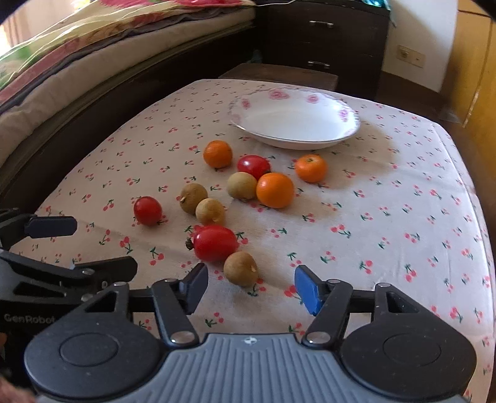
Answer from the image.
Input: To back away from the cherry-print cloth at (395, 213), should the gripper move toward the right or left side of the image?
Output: left
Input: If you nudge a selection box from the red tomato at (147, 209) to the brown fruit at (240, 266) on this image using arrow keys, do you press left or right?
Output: right
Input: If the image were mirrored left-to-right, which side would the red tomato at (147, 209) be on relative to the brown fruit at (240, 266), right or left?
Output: right
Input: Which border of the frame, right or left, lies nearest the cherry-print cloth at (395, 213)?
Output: right
